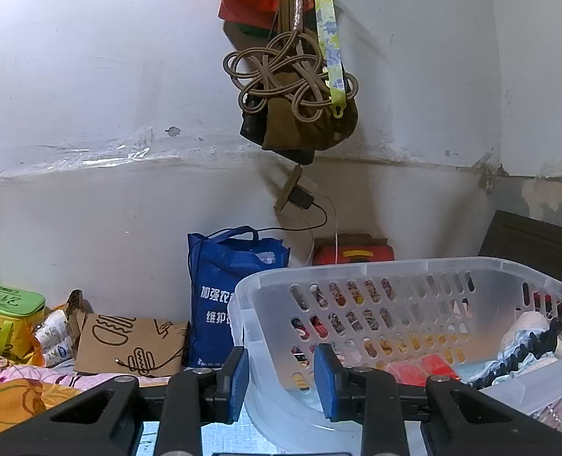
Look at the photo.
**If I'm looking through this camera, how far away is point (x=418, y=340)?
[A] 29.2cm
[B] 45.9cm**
A

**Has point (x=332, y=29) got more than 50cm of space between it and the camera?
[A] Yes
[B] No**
A

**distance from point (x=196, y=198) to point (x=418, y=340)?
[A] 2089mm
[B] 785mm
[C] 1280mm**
B

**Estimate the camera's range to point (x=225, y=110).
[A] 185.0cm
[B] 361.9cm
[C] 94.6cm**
C

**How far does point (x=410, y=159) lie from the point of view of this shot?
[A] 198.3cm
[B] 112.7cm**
B

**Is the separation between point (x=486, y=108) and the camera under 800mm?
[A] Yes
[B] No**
B

